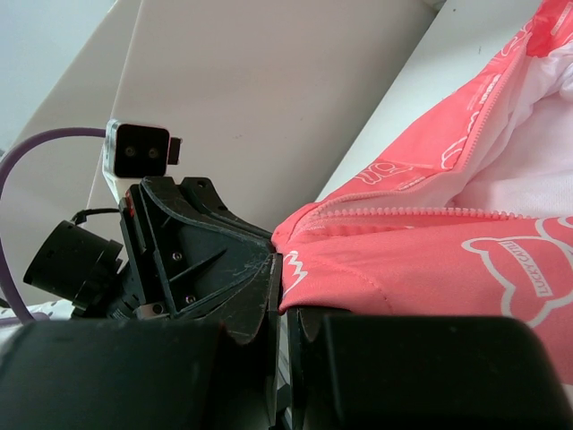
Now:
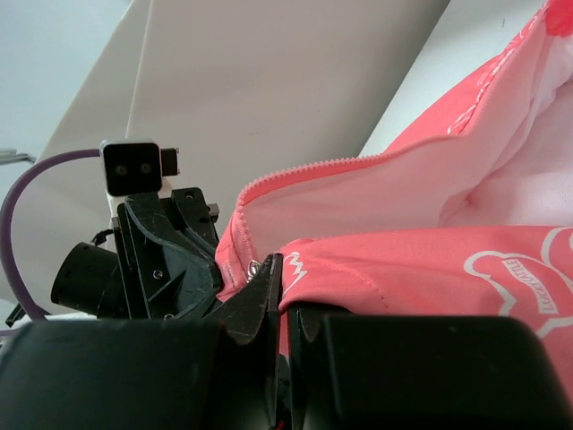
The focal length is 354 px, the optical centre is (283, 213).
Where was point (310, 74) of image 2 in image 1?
[295, 83]
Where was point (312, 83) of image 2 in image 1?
[296, 91]
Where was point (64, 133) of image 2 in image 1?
[40, 123]
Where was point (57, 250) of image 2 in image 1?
[24, 243]
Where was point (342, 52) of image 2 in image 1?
[327, 64]
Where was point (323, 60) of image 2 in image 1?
[309, 70]
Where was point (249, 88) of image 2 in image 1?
[235, 91]
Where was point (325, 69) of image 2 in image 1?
[310, 79]
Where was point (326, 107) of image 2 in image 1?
[309, 115]
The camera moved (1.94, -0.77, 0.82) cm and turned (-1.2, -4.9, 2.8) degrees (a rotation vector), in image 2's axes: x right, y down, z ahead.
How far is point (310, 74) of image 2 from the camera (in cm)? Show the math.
Match in image 1: (295, 83)
Lens distortion: small
Without the rotation = (295, 83) rotated by (1.2, 4.9, -2.8) degrees = (319, 73)
Parallax in x = 319 − 310 = 9 px, too small to triangulate
Depth ≈ 72.1 cm
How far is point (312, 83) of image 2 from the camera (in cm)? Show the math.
Match in image 1: (296, 91)
Lens distortion: small
Without the rotation = (296, 91) rotated by (1.2, 4.9, -2.8) degrees = (320, 81)
Parallax in x = 320 − 312 = 8 px, too small to triangulate
Depth ≈ 72.7 cm
